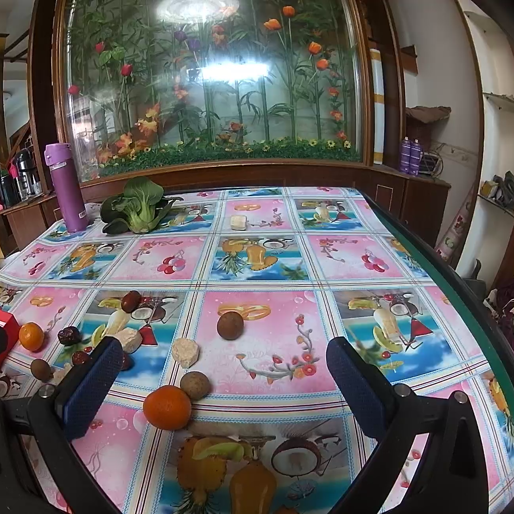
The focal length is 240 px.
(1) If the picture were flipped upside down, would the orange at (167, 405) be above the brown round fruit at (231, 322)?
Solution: Yes.
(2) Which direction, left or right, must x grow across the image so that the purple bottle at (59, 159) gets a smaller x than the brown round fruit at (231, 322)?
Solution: Right.
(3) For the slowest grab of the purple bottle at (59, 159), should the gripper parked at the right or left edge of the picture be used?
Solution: Right.
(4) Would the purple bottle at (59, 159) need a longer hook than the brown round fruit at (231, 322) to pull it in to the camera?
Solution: Yes.
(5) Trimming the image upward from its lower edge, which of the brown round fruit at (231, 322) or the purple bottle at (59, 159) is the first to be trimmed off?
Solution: The brown round fruit.
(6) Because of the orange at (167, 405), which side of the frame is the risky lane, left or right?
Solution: Left.
